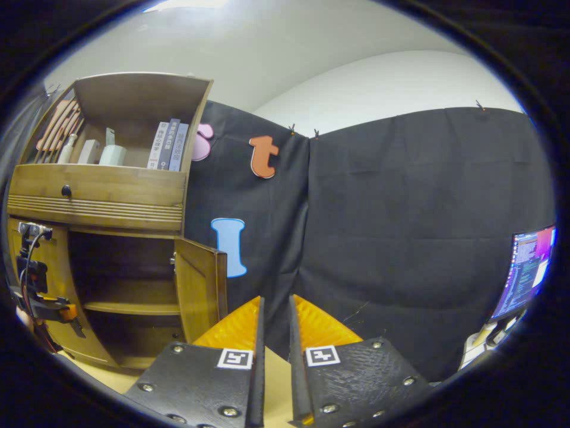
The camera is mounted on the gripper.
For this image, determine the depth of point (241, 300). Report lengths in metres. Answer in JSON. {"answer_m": 0.831}
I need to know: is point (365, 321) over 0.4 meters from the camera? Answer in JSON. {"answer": true}
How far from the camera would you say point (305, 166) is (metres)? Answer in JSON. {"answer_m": 1.249}
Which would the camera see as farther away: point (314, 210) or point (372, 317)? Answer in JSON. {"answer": "point (314, 210)"}
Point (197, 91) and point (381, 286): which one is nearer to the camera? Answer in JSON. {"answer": "point (197, 91)"}
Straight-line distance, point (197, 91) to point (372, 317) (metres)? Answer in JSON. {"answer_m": 1.215}
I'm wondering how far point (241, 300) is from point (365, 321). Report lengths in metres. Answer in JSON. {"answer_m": 0.600}
